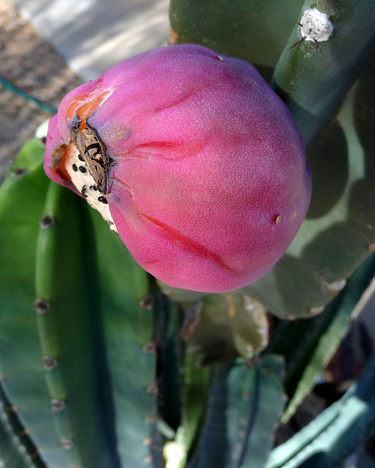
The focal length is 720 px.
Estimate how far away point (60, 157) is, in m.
0.206
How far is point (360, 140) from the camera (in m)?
0.230
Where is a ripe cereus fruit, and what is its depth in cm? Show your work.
Location: (185, 165)
Opposite edges: (80, 86), (290, 240)
Size in pixels = √((290 - 80)² + (240 - 86)²) = 260 px
True size ≈ 6.6 cm
Distance = focal length · true size / size in pixels = 720 · 6.6 / 260 = 18.3 cm
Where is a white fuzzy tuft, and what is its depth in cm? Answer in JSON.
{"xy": [316, 25], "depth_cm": 18.3}
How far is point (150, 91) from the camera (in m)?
0.179
